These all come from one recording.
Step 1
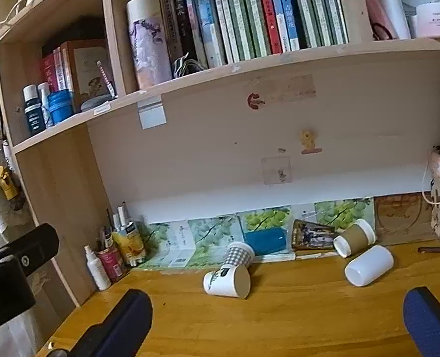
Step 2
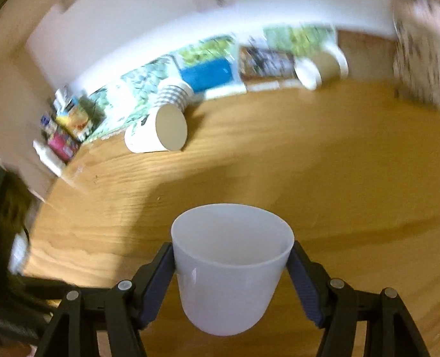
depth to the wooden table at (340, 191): 183 mm
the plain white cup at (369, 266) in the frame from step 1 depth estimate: 522 mm
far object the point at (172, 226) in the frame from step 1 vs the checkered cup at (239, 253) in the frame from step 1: The point at (172, 226) in the frame from step 1
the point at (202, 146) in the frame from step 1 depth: 792 mm
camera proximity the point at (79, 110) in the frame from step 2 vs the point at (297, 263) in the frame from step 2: The point at (297, 263) in the frame from step 2
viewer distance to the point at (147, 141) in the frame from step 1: 836 mm
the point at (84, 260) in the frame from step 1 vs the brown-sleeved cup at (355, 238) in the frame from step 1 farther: The point at (84, 260) in the frame from step 1
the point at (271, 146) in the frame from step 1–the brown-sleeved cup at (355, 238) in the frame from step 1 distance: 301 mm
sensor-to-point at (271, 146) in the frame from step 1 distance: 736 mm
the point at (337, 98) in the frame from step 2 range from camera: 274 mm
